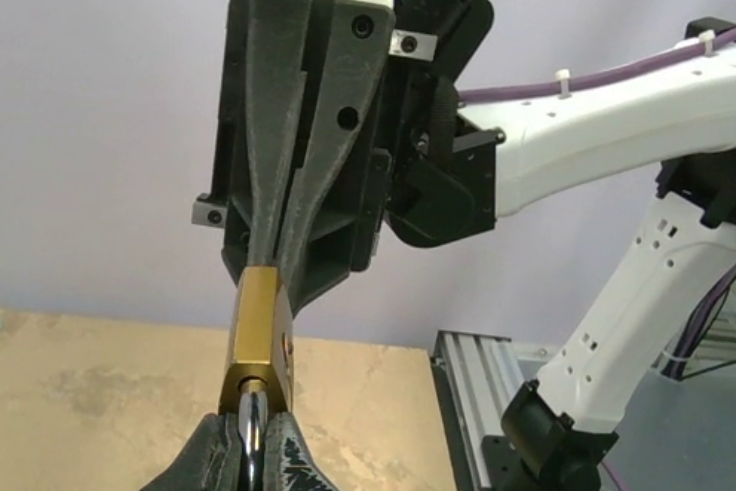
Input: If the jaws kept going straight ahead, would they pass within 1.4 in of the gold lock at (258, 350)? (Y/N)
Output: Y
